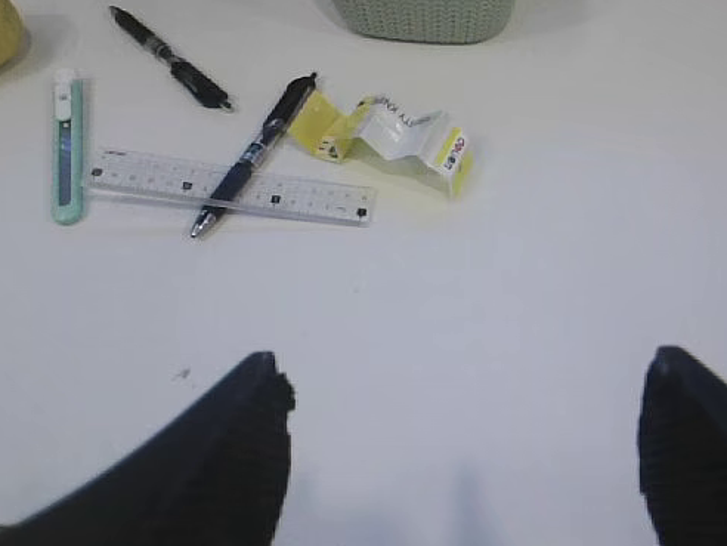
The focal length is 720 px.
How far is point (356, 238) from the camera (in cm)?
41.6
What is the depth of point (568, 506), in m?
0.327
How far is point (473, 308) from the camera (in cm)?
39.0
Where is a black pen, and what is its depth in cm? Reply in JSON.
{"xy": [186, 74], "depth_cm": 48.6}
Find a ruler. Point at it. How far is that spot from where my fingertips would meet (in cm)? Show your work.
Where the fingertips would meet: at (459, 370), depth: about 12.1 cm
Ruler: at (154, 178), depth: about 41.7 cm
Forward = object depth - fingertip depth = 41.7 - 12.1 = 29.6 cm
Right of the fingertips: about -17.7 cm
Down from the fingertips: about -4.8 cm
Distance = sqrt(forward^2 + right^2 + down^2) = sqrt(29.6^2 + (-17.7)^2 + (-4.8)^2) = 34.8 cm
